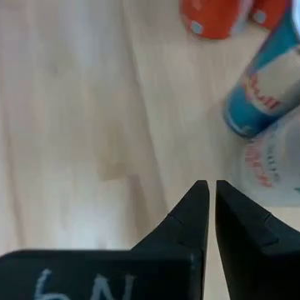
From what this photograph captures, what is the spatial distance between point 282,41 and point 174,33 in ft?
0.504

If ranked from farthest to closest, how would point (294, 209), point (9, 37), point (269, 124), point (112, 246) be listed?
1. point (9, 37)
2. point (112, 246)
3. point (294, 209)
4. point (269, 124)

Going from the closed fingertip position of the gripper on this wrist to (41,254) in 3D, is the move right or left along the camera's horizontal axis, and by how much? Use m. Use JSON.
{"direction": "left", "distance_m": 0.040}

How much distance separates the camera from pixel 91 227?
0.272m

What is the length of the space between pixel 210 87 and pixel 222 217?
18.7 centimetres

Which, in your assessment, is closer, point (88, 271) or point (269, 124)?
point (88, 271)

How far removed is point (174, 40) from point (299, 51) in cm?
16.2

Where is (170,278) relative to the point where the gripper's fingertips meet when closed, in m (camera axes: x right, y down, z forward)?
(-0.024, 0.000, -0.070)

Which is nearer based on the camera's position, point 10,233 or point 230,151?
point 230,151

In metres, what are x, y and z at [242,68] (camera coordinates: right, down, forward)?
(0.090, -0.079, 0.252)

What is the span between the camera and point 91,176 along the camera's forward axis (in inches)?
11.07

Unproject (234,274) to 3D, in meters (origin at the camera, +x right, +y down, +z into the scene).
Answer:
(0.024, 0.035, 0.074)

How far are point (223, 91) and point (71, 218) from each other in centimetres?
19.0

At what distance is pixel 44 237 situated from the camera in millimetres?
271

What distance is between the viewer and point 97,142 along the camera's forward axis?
0.943 ft

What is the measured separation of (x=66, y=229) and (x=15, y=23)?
227 millimetres

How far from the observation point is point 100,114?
0.962 feet

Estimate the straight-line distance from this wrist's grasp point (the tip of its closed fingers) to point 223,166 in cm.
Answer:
13.5

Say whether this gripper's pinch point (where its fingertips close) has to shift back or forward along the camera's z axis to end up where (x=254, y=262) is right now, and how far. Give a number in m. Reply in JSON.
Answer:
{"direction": "back", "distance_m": 0.048}

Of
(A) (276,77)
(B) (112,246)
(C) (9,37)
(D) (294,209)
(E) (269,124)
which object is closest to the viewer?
(A) (276,77)

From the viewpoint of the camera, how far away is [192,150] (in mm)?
239

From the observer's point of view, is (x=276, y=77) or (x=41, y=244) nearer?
(x=276, y=77)

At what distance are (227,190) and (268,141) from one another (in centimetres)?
9.2

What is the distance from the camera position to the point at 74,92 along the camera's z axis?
0.298m

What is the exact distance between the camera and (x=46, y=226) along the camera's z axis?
0.273 m

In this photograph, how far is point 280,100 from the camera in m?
0.152

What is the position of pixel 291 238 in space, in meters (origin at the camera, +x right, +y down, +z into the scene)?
(0.032, 0.020, 0.058)
